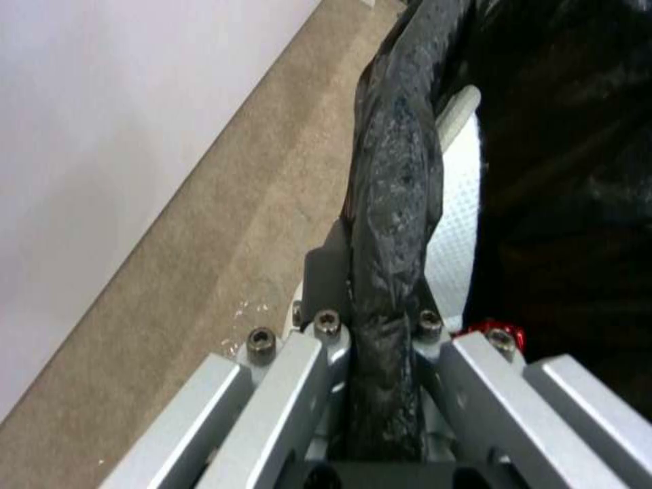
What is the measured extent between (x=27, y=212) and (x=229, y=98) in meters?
0.410

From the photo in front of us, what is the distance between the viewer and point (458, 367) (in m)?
0.083

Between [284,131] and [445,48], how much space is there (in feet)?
2.237

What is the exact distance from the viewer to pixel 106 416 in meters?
0.457

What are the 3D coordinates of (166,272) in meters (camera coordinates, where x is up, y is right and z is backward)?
(-0.037, -0.270, -0.564)

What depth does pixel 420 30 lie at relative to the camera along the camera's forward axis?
0.401 ft

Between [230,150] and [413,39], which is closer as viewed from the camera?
[413,39]

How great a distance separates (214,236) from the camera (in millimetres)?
616

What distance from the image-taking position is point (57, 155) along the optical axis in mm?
356

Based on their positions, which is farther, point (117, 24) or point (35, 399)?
point (35, 399)

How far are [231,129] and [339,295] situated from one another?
69.4 cm

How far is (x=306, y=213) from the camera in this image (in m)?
0.695

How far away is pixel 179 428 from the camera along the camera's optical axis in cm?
6.8

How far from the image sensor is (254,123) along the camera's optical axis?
765mm

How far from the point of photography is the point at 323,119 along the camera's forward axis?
83.2 cm

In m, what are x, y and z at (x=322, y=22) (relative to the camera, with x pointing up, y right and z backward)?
(0.503, -0.007, -1.008)

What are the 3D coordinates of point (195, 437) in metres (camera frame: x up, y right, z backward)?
(-0.030, -0.027, -0.069)

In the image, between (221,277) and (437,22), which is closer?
(437,22)

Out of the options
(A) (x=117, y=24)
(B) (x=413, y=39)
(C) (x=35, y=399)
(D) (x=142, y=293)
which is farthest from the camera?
(D) (x=142, y=293)

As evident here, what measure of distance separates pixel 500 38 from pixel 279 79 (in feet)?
2.519

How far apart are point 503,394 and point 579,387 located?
0.018m

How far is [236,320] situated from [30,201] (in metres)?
0.298

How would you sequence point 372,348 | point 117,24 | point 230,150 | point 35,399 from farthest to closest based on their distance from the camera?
point 230,150, point 35,399, point 117,24, point 372,348
